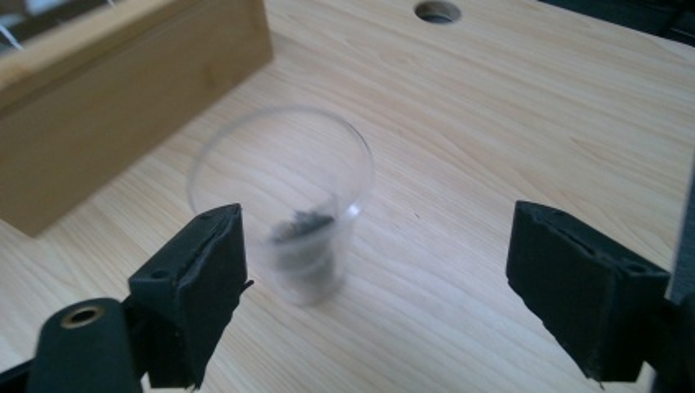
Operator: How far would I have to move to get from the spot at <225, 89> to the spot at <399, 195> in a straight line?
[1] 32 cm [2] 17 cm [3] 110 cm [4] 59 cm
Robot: [2] 17 cm
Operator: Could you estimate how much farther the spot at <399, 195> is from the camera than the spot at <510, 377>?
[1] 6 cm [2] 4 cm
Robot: [1] 6 cm
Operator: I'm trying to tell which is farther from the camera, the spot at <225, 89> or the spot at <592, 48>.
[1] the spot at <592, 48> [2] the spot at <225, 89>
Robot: [1] the spot at <592, 48>
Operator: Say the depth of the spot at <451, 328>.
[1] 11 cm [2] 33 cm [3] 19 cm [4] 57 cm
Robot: [3] 19 cm
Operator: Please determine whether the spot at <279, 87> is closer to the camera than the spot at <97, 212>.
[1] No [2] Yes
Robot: [1] No
